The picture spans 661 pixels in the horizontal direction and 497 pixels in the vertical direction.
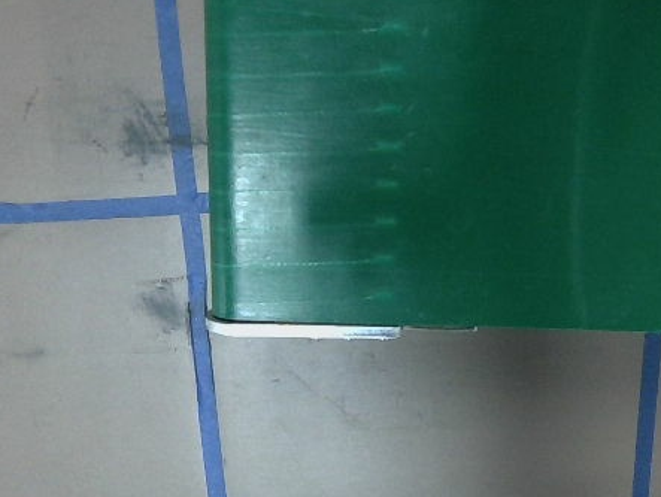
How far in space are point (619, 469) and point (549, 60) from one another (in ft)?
0.80

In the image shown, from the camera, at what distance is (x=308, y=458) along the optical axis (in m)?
0.38

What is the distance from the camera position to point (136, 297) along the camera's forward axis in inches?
14.39

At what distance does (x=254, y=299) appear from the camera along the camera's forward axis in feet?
0.95

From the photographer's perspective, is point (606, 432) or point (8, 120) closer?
point (8, 120)

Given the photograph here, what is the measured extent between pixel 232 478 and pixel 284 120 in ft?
0.71

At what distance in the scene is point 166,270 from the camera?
36.2 centimetres

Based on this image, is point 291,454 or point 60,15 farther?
point 291,454

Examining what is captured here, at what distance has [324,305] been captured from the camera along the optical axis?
28.7 cm

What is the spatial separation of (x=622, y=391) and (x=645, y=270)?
11.6cm

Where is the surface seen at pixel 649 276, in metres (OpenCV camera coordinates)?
(0.133, 0.012, 0.280)

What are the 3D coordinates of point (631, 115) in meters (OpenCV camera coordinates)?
(0.120, -0.053, 0.269)

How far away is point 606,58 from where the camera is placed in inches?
10.41

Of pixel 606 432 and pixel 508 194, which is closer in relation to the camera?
pixel 508 194

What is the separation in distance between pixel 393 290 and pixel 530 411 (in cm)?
14.2

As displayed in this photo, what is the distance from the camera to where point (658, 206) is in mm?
276

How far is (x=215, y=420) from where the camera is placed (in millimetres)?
380

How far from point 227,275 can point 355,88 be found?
0.300ft

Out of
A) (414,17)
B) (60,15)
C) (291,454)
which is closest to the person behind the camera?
(414,17)

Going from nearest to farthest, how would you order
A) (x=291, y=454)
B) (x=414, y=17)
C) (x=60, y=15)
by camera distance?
(x=414, y=17)
(x=60, y=15)
(x=291, y=454)

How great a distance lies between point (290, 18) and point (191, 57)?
0.09 m

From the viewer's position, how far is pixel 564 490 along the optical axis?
383mm

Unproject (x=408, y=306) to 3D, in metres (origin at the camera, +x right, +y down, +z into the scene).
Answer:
(0.032, 0.024, 0.286)
